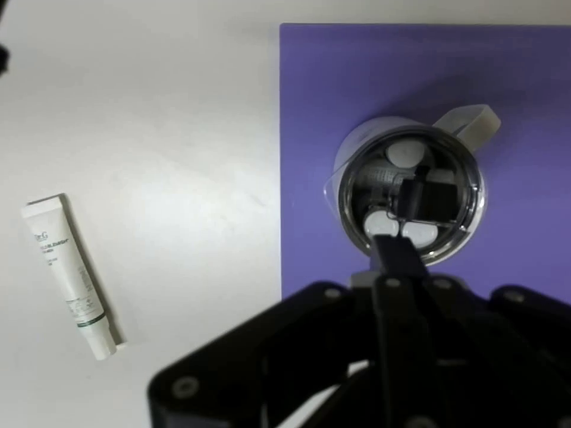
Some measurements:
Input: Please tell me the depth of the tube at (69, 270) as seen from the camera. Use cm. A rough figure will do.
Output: 37 centimeters
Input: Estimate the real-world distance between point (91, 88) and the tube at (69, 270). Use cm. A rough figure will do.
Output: 15 centimeters
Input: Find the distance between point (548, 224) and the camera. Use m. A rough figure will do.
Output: 0.34 meters
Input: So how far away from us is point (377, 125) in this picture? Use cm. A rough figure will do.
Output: 27 centimeters
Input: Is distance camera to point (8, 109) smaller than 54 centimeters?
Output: yes
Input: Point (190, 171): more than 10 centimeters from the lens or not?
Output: yes
